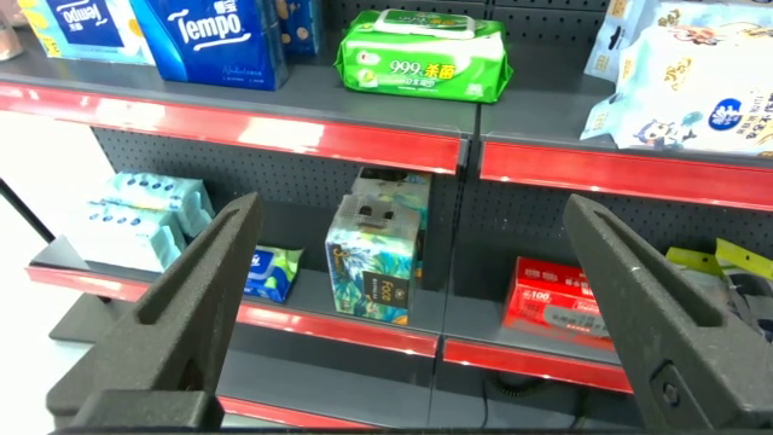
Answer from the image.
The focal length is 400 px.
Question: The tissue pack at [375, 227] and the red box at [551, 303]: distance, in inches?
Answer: It comes to 11.9 in.

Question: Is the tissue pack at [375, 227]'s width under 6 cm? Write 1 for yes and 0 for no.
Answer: 0

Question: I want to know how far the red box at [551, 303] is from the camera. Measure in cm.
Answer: 61.8 cm.

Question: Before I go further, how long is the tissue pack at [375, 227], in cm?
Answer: It's about 19.3 cm long.

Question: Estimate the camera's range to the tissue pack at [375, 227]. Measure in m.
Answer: 0.574 m, roughly.

